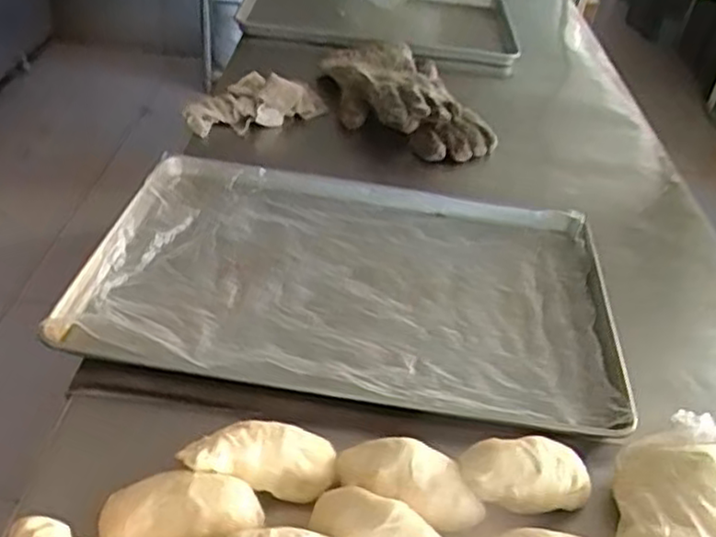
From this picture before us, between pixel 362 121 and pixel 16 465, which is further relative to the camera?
pixel 16 465

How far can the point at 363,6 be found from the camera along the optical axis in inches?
66.58

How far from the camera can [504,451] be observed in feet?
2.06

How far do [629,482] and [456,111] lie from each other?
72.4 cm

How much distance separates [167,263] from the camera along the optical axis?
87.6 cm

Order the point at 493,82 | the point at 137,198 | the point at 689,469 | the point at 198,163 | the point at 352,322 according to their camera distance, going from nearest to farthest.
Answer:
the point at 689,469
the point at 352,322
the point at 137,198
the point at 198,163
the point at 493,82

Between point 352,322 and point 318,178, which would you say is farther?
point 318,178

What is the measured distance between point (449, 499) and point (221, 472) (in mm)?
190

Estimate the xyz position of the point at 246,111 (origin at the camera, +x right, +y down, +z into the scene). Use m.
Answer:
(-0.181, -0.254, 1.171)

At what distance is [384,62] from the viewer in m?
1.33

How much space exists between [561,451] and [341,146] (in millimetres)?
749

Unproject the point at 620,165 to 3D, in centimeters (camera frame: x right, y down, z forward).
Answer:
(43.8, -17.3, 120.7)

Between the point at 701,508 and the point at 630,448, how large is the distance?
0.10 m

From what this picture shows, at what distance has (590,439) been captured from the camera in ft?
2.32

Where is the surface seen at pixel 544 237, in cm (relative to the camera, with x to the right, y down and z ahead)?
(25.7, -4.3, 100.1)

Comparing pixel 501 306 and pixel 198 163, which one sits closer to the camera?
pixel 501 306

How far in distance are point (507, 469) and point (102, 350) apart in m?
0.41

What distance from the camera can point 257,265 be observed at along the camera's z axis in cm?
88.7

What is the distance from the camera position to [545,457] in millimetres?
631

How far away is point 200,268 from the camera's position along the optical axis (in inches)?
34.31

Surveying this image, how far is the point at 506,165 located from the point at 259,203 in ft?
1.54

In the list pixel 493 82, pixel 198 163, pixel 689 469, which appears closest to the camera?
pixel 689 469

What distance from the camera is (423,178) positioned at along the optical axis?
3.963 ft
